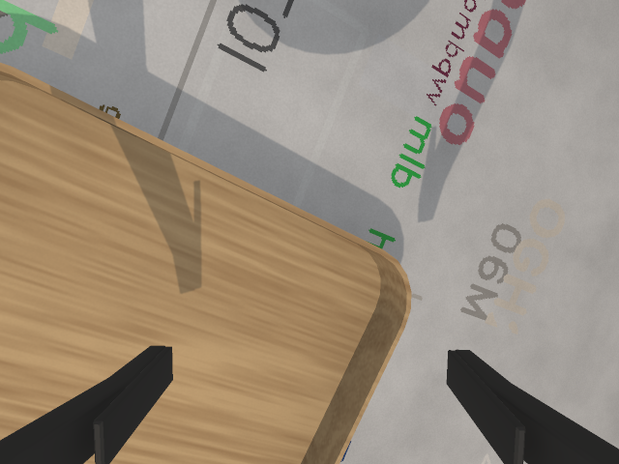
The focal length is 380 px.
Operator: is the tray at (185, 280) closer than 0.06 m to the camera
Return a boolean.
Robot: False
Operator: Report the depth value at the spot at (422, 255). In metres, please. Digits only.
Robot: 0.175
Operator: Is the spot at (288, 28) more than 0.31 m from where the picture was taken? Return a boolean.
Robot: False
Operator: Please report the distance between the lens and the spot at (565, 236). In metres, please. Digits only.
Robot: 0.201
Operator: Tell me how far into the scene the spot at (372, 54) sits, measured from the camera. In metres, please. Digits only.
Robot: 0.152
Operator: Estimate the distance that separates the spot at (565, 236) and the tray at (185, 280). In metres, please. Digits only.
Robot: 0.192
